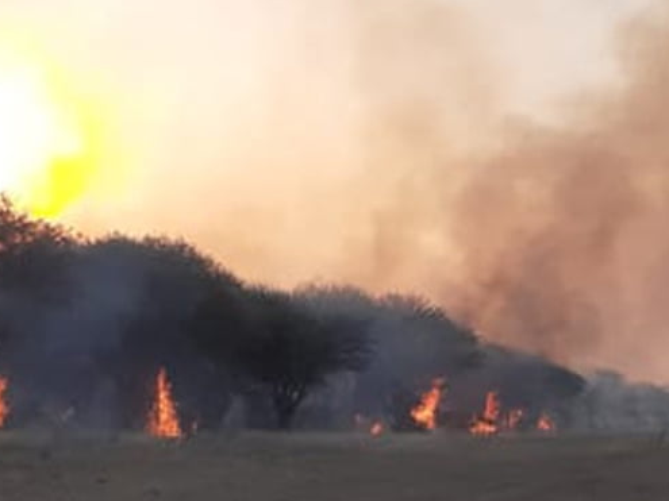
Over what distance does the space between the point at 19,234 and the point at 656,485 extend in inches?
1368

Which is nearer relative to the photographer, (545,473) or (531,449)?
(545,473)

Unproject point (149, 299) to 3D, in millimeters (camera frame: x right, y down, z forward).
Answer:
(-10419, 2739, 78038)

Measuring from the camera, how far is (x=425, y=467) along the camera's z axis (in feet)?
151

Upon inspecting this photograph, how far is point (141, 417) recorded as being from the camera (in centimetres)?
7806

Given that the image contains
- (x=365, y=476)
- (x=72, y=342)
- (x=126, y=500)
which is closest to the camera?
(x=126, y=500)

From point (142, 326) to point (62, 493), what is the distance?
158 feet

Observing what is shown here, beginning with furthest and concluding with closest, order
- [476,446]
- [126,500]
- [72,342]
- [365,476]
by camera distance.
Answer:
[72,342] > [476,446] > [365,476] > [126,500]

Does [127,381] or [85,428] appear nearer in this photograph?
[85,428]

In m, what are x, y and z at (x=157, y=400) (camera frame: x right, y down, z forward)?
(-9.89, 8.38, 77.48)

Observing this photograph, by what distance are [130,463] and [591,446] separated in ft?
126

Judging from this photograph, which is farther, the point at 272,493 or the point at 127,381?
the point at 127,381

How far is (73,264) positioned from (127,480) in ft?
135

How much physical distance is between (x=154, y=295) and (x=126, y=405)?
21.7ft

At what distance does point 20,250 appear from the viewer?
6594 cm

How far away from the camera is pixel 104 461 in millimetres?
39610

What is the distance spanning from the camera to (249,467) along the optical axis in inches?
1623

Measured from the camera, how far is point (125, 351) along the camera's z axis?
7798 centimetres

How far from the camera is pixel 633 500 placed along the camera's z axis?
37.1m

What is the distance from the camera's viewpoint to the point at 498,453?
2326 inches

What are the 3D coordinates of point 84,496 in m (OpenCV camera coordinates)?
(-5.32, 5.24, 29.45)

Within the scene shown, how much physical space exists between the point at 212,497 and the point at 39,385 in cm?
4808

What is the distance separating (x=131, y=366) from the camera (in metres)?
79.0
